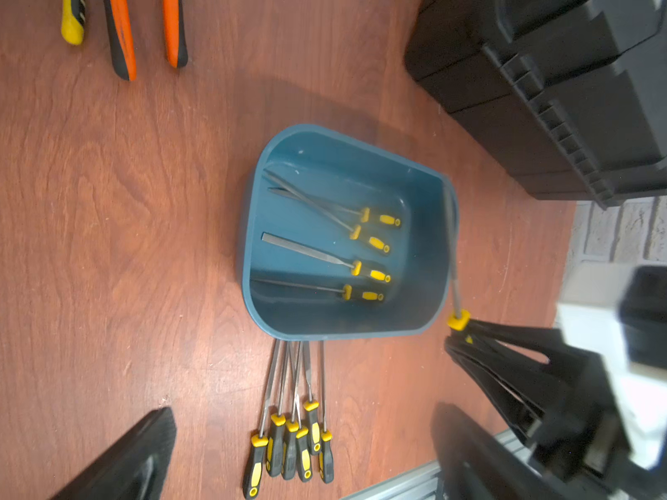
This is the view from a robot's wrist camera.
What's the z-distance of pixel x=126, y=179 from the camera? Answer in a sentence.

I'd say 21 cm.

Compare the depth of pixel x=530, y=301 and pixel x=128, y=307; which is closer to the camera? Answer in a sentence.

That's pixel x=128, y=307.

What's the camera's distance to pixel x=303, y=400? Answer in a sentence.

Pixel x=303, y=400 sits about 33 cm away.

